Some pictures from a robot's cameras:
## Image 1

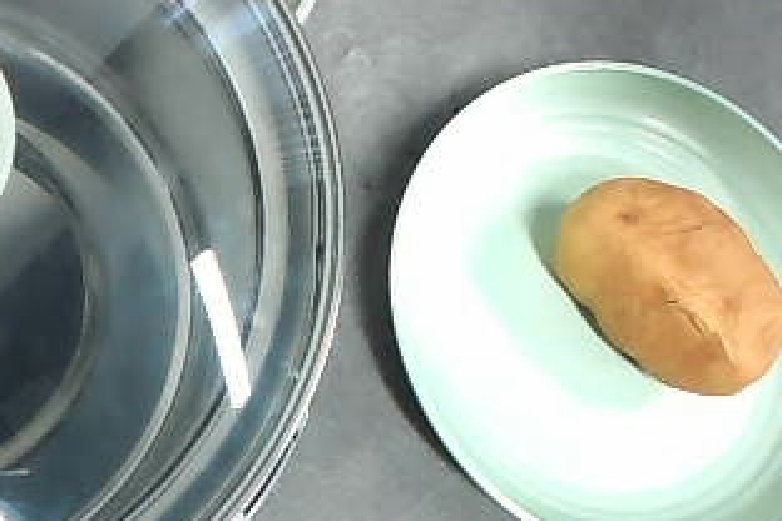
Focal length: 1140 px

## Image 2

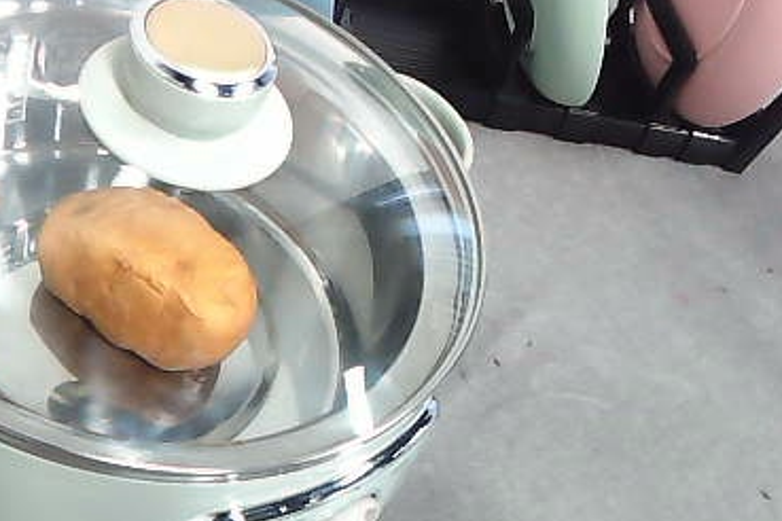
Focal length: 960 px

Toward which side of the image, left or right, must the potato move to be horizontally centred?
Right
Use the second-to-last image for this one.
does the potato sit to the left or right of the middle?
Right
